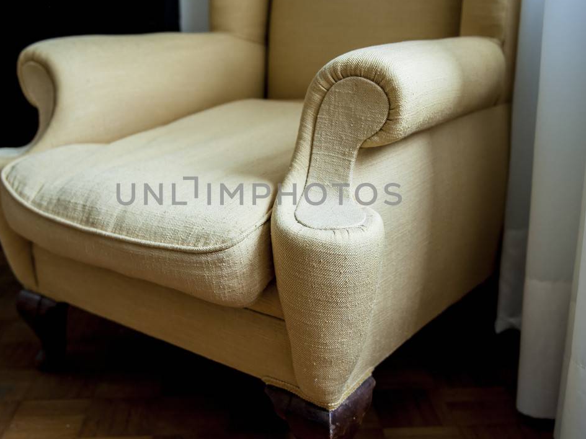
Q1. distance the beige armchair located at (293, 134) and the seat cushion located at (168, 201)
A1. 0.34m.

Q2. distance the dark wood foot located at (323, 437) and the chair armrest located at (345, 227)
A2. 0.34m.

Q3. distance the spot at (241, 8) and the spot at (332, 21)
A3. 0.27m.

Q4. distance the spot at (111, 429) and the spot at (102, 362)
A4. 0.25m.

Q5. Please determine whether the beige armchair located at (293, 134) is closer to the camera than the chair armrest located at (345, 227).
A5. No.

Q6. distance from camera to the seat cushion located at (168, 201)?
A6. 1.31m.

